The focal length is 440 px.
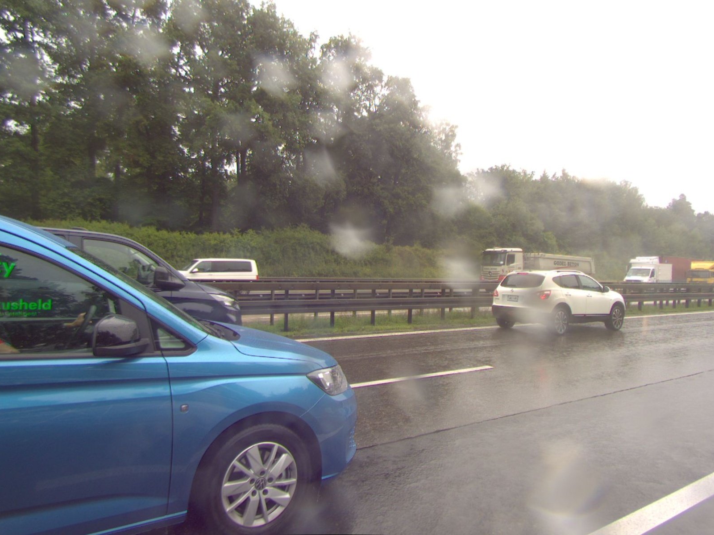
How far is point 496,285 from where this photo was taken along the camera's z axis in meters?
11.5

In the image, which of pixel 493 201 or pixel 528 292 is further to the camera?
pixel 493 201

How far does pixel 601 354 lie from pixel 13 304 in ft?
43.2

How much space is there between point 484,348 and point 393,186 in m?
47.1

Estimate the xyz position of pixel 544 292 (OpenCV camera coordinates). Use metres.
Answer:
(4.60, 0.59, 11.00)

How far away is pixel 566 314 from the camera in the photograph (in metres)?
11.6

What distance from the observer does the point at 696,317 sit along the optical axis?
1974 cm

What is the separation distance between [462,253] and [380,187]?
13406 mm

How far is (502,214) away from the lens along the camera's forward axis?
72624 millimetres

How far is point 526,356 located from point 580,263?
101 feet

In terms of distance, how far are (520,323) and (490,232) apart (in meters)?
62.7

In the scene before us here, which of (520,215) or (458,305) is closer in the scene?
(458,305)

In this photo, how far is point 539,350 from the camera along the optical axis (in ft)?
35.7

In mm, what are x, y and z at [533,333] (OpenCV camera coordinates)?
(4286, 1530, 10844)

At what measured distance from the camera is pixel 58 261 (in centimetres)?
201

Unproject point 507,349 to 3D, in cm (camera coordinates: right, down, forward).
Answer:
(376, 196, 1113)

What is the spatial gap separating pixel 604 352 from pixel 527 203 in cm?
7396

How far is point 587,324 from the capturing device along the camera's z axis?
1216cm

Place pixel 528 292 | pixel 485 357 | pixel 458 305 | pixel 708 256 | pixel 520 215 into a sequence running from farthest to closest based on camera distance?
pixel 520 215
pixel 708 256
pixel 458 305
pixel 485 357
pixel 528 292

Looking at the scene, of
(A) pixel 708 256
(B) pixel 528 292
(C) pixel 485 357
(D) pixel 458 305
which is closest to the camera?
(B) pixel 528 292

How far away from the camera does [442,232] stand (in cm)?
6592

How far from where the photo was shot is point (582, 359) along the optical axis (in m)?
11.7

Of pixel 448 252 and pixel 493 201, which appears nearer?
pixel 448 252
